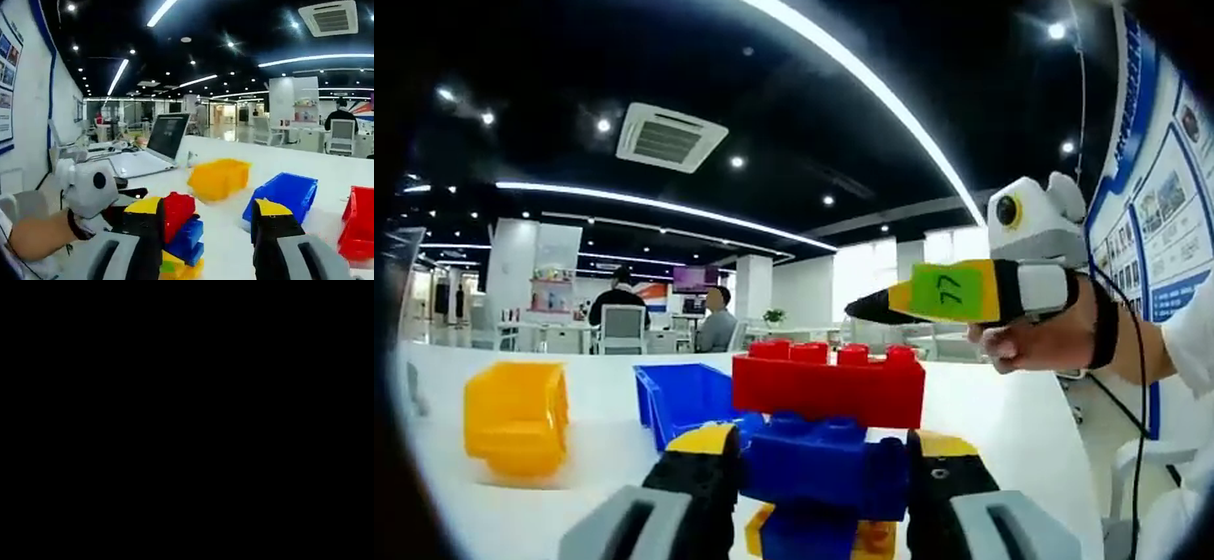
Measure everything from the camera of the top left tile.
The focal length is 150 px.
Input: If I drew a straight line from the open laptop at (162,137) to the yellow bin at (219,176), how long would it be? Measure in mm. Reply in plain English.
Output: The segment joining the open laptop at (162,137) and the yellow bin at (219,176) has a length of 482 millimetres.
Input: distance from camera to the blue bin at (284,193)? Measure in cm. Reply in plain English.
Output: The blue bin at (284,193) appears at a camera distance of 35 centimetres.
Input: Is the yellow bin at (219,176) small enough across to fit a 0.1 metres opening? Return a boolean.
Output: false
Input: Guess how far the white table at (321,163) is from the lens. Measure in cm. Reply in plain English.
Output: The distance from the camera to the white table at (321,163) is 61 centimetres.
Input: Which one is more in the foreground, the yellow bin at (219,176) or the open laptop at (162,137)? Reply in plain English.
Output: Between the open laptop at (162,137) and the yellow bin at (219,176), the nearer to the camera turns out to be the yellow bin.
